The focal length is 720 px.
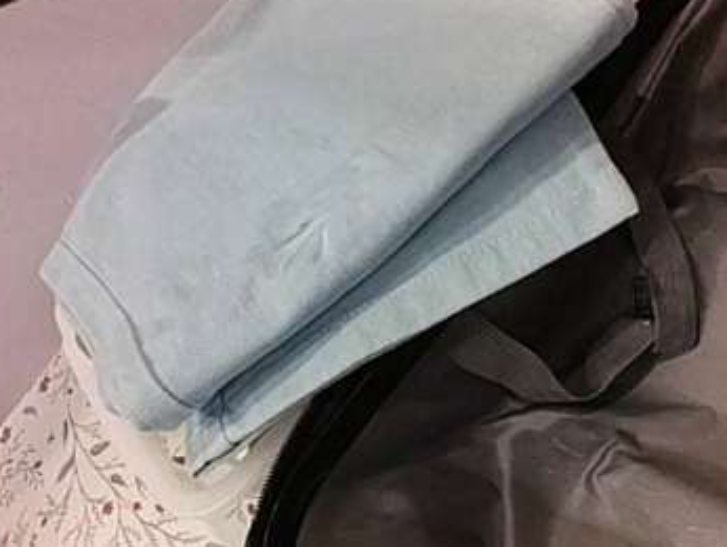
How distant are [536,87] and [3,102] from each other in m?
0.524

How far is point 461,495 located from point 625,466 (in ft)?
0.239

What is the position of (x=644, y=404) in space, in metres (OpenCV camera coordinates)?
(0.130, 0.062, 0.312)

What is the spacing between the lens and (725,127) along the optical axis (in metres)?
0.347

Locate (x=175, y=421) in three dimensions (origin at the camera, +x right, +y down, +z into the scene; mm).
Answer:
(-79, 62, 290)

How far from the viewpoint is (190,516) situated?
1.434 ft

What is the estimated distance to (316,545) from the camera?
0.260 m

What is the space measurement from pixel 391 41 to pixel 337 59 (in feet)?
0.107

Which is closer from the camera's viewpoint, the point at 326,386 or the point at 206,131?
the point at 326,386

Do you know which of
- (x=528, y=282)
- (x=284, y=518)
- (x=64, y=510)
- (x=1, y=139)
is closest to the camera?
(x=284, y=518)

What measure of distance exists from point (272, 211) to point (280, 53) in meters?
0.132

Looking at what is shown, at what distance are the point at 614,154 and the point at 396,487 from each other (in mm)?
178

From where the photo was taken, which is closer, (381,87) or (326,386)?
(326,386)

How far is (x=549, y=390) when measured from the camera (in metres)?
0.307

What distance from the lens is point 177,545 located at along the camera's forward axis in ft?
1.401

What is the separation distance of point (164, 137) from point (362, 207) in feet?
0.602

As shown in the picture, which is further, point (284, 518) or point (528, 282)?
point (528, 282)

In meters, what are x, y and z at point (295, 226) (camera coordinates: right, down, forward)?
(-0.027, -0.019, 0.286)

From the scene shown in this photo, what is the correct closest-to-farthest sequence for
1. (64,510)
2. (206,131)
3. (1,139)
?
1. (206,131)
2. (64,510)
3. (1,139)

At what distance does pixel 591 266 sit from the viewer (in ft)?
1.068

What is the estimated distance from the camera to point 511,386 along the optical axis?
0.308 meters

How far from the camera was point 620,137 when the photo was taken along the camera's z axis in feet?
1.031

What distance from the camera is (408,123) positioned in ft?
0.936
